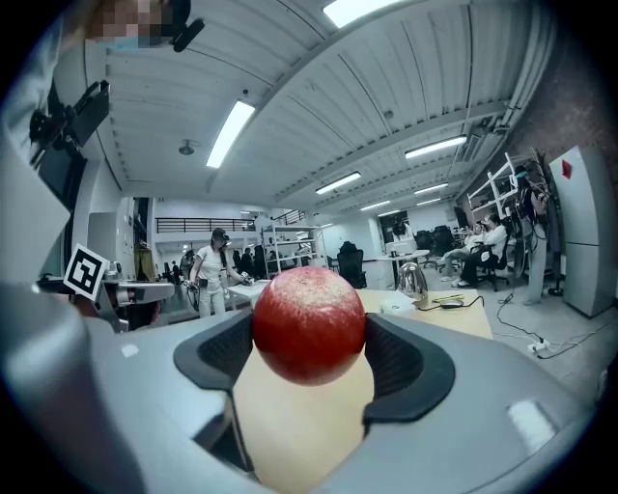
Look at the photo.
what is distance of the spot at <292, 128> to the camera

6.0 ft

what is distance of the spot at <332, 224> to the camera

19.3 ft

what is distance of the red apple at <310, 324> to the camera

0.2 ft

what is distance of the spot at <300, 307> to the camera

0.2 ft

what is distance of the spot at <186, 166> to the camera

6.4 ft

what is distance of the spot at <274, 174> to the camera

9.9 ft

depth of the spot at <346, 123>

6.0 ft

Looking at this photo, what's the depth of the spot at <416, 205>?

14.6 ft

